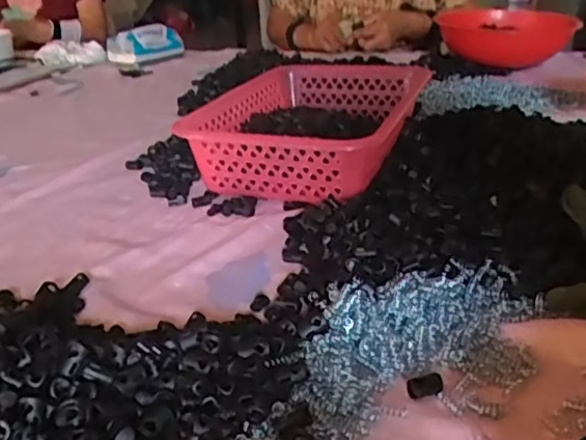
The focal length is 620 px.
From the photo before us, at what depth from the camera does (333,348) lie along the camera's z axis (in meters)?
0.392

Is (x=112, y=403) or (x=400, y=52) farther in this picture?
(x=400, y=52)

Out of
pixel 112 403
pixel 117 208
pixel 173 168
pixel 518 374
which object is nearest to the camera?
pixel 112 403

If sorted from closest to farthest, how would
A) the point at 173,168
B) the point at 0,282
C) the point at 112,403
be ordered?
the point at 112,403, the point at 0,282, the point at 173,168

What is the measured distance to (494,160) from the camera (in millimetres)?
625

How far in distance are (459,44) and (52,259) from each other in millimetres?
792

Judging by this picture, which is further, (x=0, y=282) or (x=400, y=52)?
(x=400, y=52)

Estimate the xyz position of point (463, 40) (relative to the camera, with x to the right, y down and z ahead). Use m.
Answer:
(0.284, -0.299, 1.043)

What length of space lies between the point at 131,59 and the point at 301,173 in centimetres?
79.3

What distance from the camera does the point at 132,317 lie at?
0.455m

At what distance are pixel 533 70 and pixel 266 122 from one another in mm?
576

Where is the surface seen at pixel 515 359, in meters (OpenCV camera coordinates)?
(0.140, 0.088, 0.392)

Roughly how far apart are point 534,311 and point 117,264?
0.330m

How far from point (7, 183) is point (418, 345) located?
51.3 centimetres

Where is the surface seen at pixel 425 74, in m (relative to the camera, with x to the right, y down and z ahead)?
(0.154, -0.169, 0.726)

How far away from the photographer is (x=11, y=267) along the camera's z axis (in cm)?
53.7

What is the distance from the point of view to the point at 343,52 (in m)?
1.212

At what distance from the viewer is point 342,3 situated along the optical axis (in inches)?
51.05

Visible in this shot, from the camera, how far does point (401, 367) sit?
386 millimetres

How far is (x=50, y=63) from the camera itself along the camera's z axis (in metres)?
1.290

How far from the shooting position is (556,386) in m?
0.376

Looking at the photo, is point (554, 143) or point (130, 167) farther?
point (130, 167)

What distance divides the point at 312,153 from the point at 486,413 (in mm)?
279
